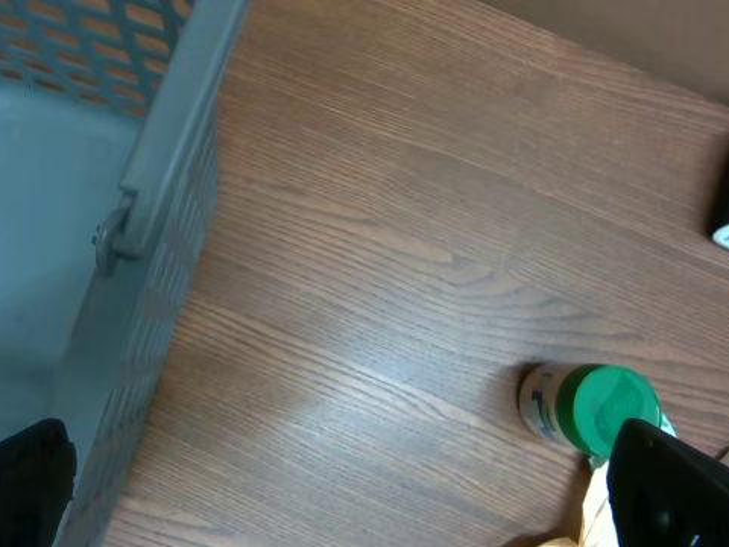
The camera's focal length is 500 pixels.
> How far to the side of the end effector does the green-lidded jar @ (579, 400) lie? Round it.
16 centimetres right.
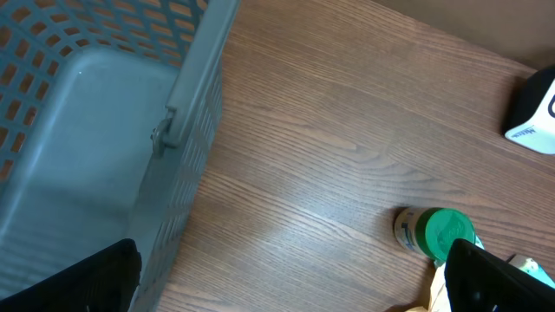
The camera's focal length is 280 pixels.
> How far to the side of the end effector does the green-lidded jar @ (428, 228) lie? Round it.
16 centimetres right.
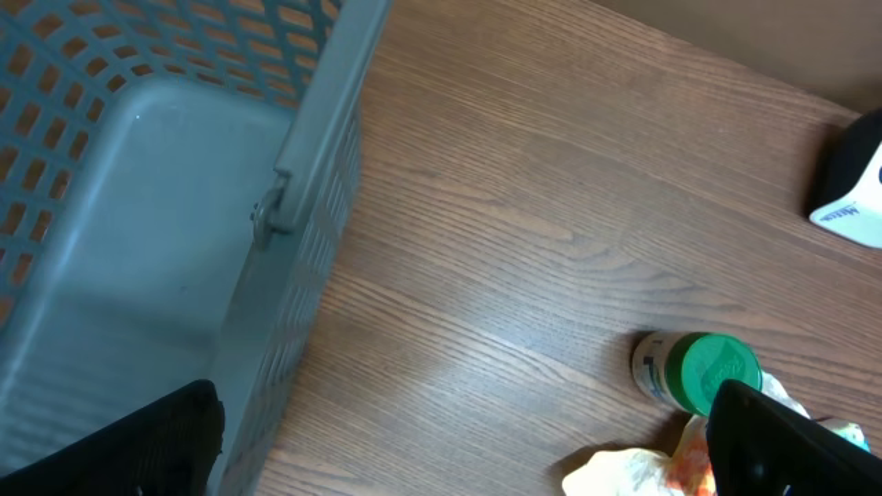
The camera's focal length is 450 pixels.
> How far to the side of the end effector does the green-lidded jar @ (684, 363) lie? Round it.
19 centimetres right.
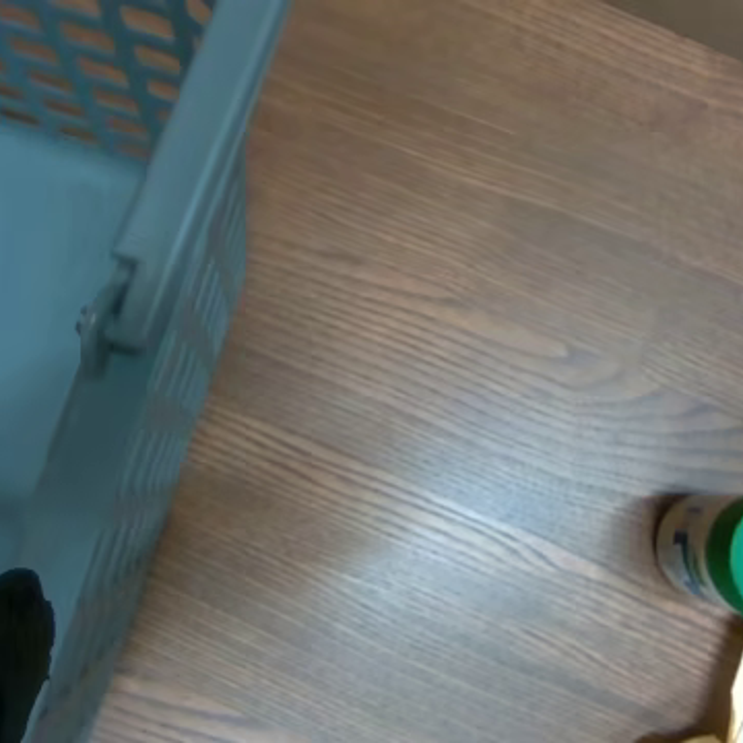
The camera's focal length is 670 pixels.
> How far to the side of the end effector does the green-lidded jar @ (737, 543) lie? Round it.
16 centimetres right.
